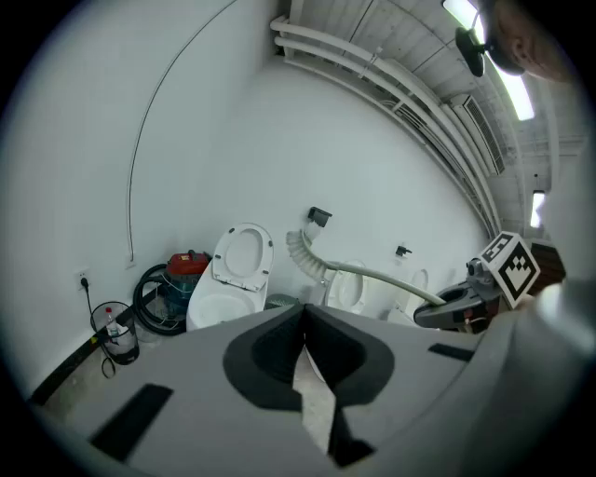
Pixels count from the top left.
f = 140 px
[request] Find which of the point at (185,318) and the point at (175,223) lies farther from the camera.
[reply] the point at (175,223)
[request] Ranking the toilet at (221,296) and the point at (305,148) by distance from the camera, which comes out farther?
[reply] the point at (305,148)
[request] For my depth test, please say which of the point at (331,327) and the point at (282,198) is the farther object.
[reply] the point at (282,198)
[request] what is distance of the point at (236,221) to the camera
I need it in meters.
[reply] approx. 1.167m
[request] In the actual world, the toilet at (221,296) is how far from the point at (331,327)? I need it in meters.
[reply] approx. 0.947m
